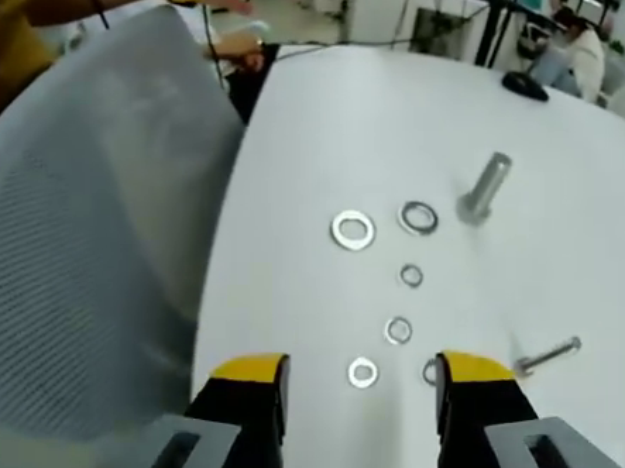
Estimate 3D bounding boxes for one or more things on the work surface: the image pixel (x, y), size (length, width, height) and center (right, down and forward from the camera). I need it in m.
1. silver metal bolt: [525, 367], [0.014, 0.007, 0.057], [0.145, 0.082, 0.135] m

